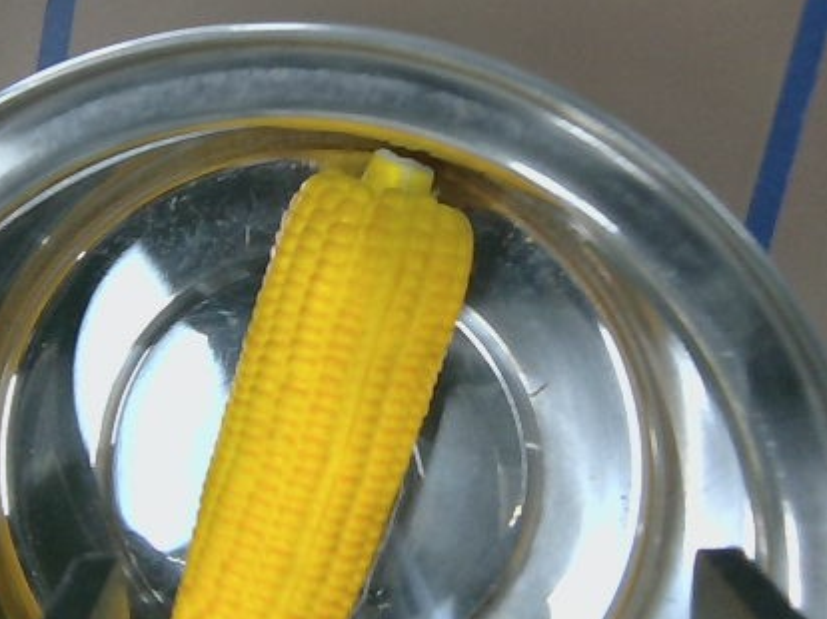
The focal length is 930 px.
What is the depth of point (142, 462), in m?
0.287
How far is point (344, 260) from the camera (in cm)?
21.8
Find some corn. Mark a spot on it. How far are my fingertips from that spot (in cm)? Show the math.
Where the fingertips would meet: at (402, 570), depth ≈ 16.0 cm
Corn: at (362, 290), depth ≈ 21.8 cm
Ahead = object depth − fingertip depth = 21.8 − 16.0 = 5.8 cm
Right of the fingertips ≈ -0.5 cm
Down from the fingertips ≈ -4.5 cm
Straight-line distance = √(ahead² + right² + down²) = √(5.8² + (-0.5)² + (-4.5)²) = 7.4 cm
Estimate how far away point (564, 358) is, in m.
0.258
